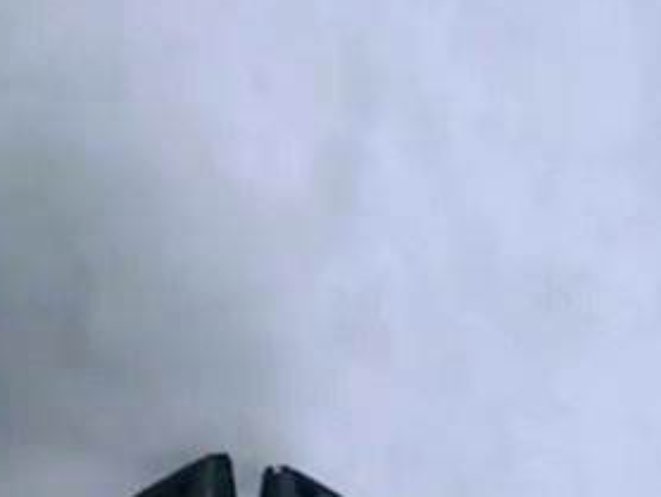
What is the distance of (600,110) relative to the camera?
0.106m

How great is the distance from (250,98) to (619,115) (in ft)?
0.117

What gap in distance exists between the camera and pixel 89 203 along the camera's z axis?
111 mm

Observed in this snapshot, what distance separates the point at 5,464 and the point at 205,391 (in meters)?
0.026

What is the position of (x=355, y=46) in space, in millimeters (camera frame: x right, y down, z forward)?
(2, -19, 104)

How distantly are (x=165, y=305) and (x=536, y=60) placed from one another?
4.5 centimetres

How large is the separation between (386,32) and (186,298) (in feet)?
0.113

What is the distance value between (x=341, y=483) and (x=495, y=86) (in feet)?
0.158

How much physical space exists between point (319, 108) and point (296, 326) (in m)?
0.024

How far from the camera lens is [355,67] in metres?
0.105

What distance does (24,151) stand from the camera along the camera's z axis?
11.0 cm

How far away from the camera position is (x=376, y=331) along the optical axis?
4.54 inches

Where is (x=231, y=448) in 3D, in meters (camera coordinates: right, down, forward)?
(-0.011, 0.023, 0.121)

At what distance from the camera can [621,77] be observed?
10.5 centimetres

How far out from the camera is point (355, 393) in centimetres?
11.8

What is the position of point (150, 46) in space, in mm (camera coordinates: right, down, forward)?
(-17, -19, 105)

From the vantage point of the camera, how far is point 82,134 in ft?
0.357

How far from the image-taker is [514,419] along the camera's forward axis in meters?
0.119
